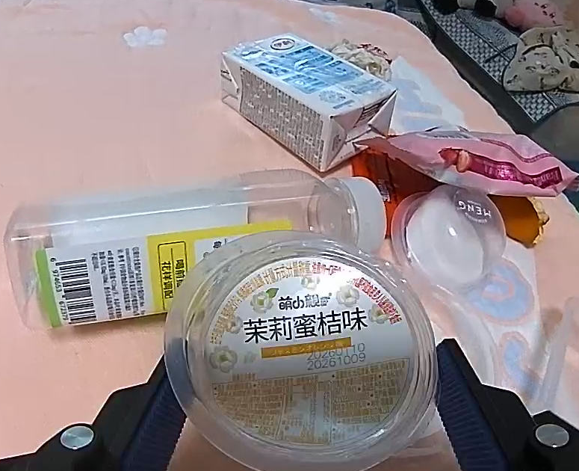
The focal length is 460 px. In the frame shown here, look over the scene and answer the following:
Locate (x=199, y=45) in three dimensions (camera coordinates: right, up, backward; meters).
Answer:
(-0.082, 0.170, -0.382)

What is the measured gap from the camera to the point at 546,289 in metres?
0.261

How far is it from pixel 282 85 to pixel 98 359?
18.6 cm

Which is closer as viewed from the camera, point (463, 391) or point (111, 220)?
point (463, 391)

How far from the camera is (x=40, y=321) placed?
0.168m

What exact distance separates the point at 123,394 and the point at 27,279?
8.4 cm

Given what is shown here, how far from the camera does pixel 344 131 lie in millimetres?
265

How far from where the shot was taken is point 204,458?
158mm

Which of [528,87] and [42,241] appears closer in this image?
[42,241]

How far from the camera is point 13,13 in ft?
1.247

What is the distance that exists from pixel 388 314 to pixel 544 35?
3.928 ft

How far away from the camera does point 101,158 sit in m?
0.258

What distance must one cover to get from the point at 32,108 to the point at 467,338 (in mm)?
314

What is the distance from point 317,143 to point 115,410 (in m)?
0.208

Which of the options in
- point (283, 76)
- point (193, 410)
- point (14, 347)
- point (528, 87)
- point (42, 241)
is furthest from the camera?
point (528, 87)

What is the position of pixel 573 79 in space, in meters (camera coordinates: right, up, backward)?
(0.657, 0.363, -0.876)

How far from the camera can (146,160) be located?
26.5cm

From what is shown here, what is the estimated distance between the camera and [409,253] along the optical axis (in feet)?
0.810

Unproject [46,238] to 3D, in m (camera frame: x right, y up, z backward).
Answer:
(-0.086, -0.001, -0.147)

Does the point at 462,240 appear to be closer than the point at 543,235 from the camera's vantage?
Yes

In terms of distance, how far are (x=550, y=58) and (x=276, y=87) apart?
95.8cm

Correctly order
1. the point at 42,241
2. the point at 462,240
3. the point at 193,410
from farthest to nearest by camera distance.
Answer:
the point at 462,240
the point at 42,241
the point at 193,410

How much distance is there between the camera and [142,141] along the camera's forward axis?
27.7 cm
